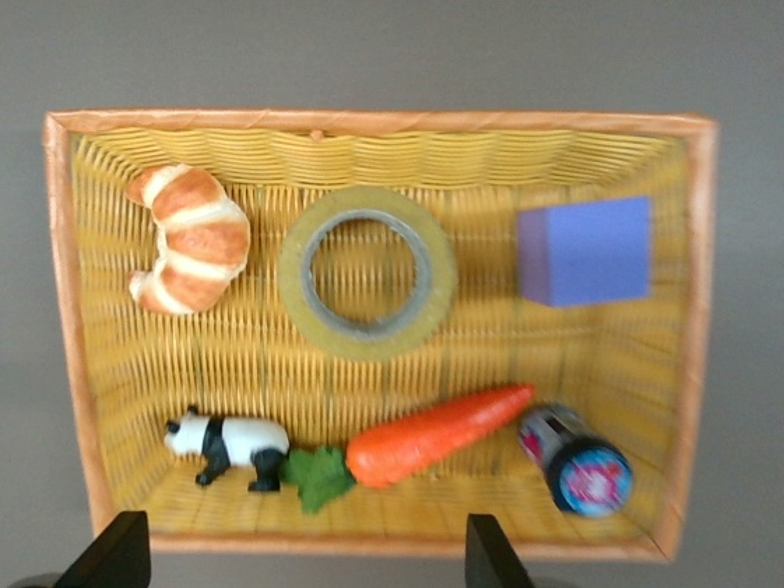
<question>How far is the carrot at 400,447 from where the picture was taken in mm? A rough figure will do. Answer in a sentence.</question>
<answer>It's roughly 378 mm from the lens.</answer>
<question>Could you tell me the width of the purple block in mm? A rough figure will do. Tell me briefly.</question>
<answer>Just about 78 mm.</answer>
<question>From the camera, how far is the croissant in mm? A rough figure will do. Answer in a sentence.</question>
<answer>I'd estimate 336 mm.</answer>
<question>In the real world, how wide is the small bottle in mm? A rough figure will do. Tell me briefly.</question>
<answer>43 mm wide.</answer>
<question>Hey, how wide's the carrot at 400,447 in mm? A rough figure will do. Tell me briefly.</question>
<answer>Around 33 mm across.</answer>
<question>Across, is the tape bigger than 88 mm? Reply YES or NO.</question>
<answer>YES</answer>
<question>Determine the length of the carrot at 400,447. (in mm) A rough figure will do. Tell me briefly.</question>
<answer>139 mm, roughly.</answer>
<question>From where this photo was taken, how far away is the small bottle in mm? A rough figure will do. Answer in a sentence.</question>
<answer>It's roughly 324 mm from the lens.</answer>
